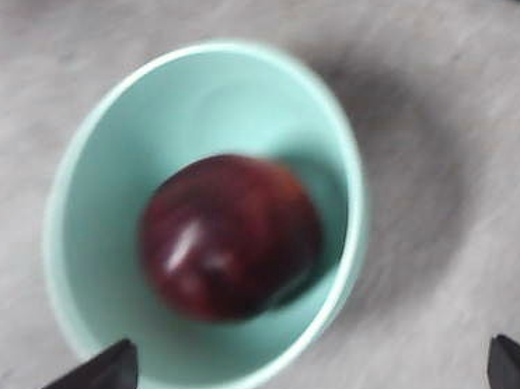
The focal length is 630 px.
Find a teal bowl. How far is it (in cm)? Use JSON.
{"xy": [212, 97], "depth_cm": 25.0}
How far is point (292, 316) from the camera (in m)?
0.241
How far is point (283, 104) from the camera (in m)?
0.242
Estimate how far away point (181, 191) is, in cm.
21.4
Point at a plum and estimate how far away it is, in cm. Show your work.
Position in the image: (231, 235)
Edge pixels: (153, 286), (302, 186)
Apparent span = √((302 - 153)² + (286 - 186)²) = 179 px
True span ≈ 6.2 cm
Distance = focal length · true span / apparent span = 630 · 6.2 / 179 = 21.8 cm
